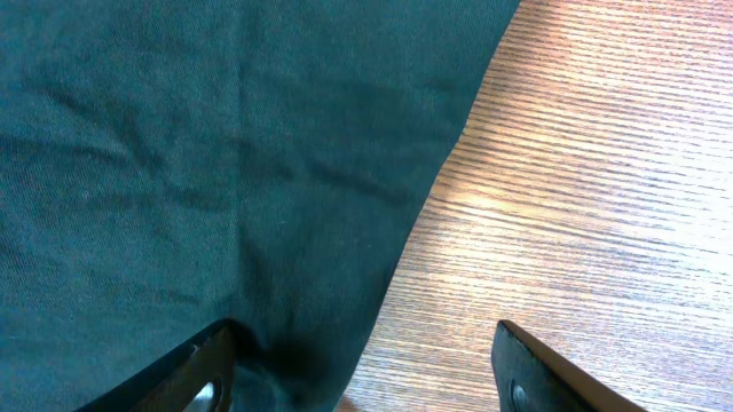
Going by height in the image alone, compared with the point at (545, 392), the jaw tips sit higher.
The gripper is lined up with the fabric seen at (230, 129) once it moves 3.4 centimeters to the left and 4.8 centimeters up.
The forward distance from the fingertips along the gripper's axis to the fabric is 2.3 centimeters.
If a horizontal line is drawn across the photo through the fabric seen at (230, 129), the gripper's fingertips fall below it.
